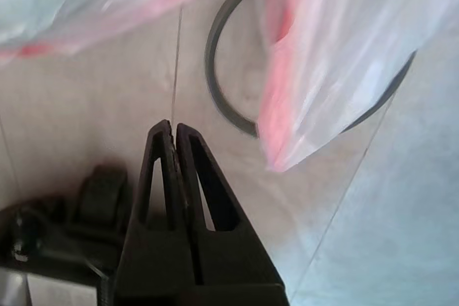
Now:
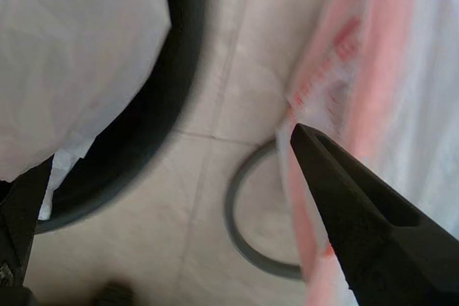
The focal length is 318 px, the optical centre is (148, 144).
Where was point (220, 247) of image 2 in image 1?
[207, 116]
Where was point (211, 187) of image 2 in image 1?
[190, 48]
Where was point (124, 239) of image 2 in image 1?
[112, 117]
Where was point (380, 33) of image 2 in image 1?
out of view
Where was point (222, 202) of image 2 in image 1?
[203, 65]
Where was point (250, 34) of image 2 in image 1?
out of view
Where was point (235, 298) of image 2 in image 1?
[228, 172]
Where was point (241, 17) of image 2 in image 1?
out of view
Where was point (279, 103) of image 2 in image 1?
out of view
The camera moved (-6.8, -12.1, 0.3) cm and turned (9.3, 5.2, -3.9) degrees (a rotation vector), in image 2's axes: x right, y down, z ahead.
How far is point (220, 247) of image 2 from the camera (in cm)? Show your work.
Match in image 1: (207, 116)
Lens distortion: small
Corrected for the turn = (207, 116) rotated by (-9.3, -5.2, 3.9) degrees = (178, 171)
Shift in y = 171 − 247 = -76 px
Pixels from centre = 171 − 144 = 27 px
Depth = (focal length × move down − pixels from centre × move ahead) ÷ shift = (318 × (-12.1) − 27 × 0.3) ÷ (-76) = (-3847.8 − 8.1) ÷ (-76) = -3855.9 ÷ (-76) = 50.7 cm
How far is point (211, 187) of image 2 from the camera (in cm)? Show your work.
Match in image 1: (190, 48)
Lens distortion: small
Corrected for the turn = (190, 48) rotated by (-9.3, -5.2, 3.9) degrees = (164, 105)
Shift in y = 105 − 187 = -82 px
Pixels from centre = 105 − 144 = -39 px
Depth = (focal length × move down − pixels from centre × move ahead) ÷ shift = (318 × (-12.1) − (-39) × 0.3) ÷ (-82) = (-3847.8 − (-11.7)) ÷ (-82) = -3836.1 ÷ (-82) = 46.8 cm
